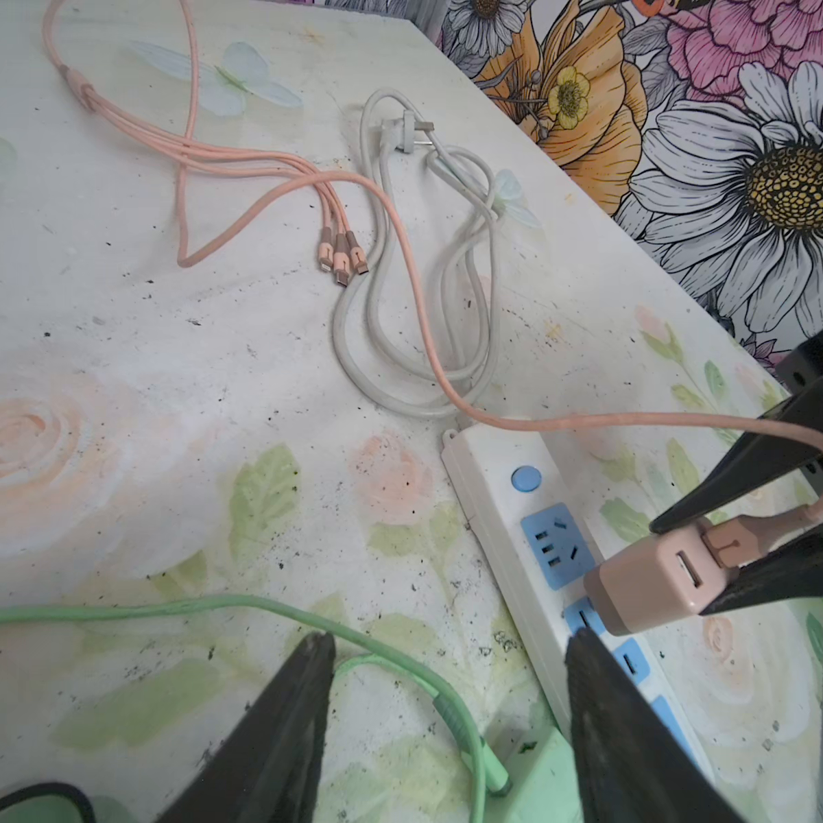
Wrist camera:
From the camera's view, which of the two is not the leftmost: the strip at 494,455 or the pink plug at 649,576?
the pink plug

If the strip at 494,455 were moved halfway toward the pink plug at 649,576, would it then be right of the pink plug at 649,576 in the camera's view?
no

